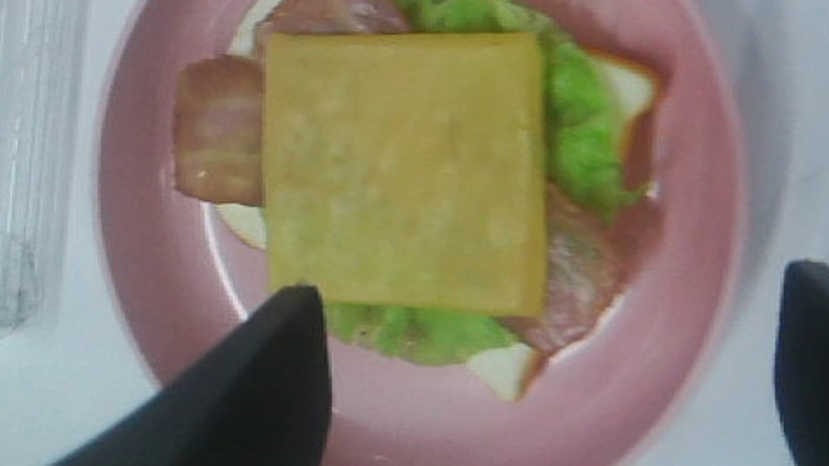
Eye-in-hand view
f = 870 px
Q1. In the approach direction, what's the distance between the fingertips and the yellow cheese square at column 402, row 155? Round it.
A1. Close to 13 centimetres.

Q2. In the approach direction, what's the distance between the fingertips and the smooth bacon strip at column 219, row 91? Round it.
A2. Close to 16 centimetres.

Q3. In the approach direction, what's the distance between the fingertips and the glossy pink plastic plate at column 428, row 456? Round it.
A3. Close to 13 centimetres.

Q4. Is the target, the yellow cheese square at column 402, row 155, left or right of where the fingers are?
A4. Left, I think.

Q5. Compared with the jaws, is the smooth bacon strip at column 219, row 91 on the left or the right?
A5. Going by the photo, left.

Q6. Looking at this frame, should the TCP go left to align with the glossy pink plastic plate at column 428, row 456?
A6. yep

